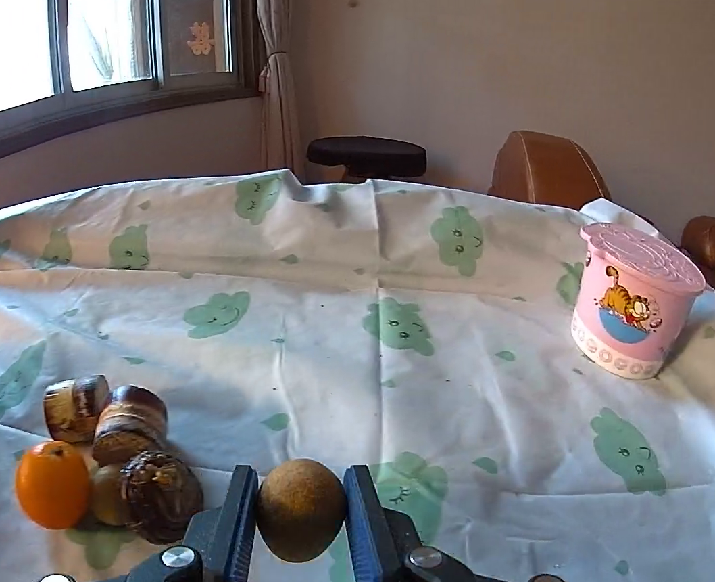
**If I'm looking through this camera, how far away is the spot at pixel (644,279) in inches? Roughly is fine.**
~9 inches

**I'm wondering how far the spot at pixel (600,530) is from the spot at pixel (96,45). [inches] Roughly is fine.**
~74 inches

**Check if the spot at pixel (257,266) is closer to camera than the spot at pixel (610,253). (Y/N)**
N

